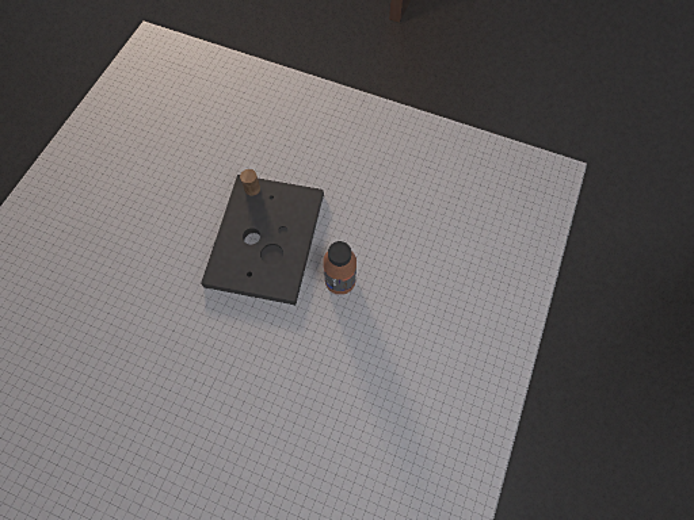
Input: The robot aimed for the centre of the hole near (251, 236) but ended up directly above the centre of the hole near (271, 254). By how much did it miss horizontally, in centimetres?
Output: 4.3
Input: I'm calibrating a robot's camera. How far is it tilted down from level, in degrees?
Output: 67
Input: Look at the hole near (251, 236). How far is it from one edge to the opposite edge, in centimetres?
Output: 2.6
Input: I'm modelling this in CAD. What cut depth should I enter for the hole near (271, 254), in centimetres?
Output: 0.5
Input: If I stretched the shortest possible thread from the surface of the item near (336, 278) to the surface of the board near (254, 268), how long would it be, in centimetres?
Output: 3.1
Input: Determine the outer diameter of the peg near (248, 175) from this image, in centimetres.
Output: 2.4
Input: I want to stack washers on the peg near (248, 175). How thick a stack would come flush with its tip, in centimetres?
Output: 3.6
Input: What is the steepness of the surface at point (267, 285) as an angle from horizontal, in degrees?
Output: 0
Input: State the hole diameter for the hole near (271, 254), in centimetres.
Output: 3.3
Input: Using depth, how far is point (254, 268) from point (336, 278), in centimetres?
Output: 13.2
